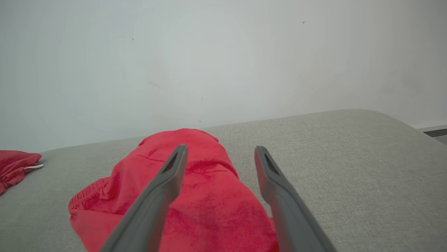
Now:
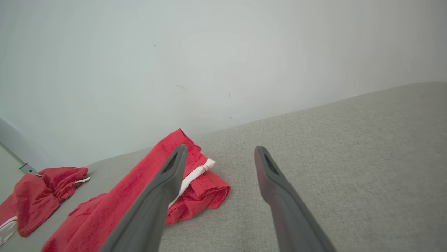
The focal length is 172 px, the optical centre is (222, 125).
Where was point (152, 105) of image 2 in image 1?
[121, 99]
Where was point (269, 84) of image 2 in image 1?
[238, 95]
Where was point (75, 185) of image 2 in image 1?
[25, 171]
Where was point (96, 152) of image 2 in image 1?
[46, 142]
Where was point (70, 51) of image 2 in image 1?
[36, 29]
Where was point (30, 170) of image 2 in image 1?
out of view
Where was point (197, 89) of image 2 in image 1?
[171, 89]
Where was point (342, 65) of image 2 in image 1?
[300, 88]
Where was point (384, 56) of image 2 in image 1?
[332, 85]
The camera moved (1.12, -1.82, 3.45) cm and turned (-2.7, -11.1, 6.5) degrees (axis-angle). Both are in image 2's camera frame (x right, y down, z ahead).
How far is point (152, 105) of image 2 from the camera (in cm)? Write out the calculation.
Same point in image 1: (121, 99)
Lens distortion: small
Corrected for the turn = (121, 99) rotated by (2.7, 11.1, -6.5) degrees = (159, 102)
Shift in x = 159 − 152 = 7 px, too small to triangulate
Depth by eye ≈ 68.8 cm
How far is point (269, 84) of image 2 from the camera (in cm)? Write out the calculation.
Same point in image 1: (238, 95)
Lens distortion: small
Corrected for the turn = (238, 95) rotated by (2.7, 11.1, -6.5) degrees = (269, 82)
Shift in y = 82 − 84 = -2 px, too small to triangulate
Depth by eye ≈ 58.1 cm
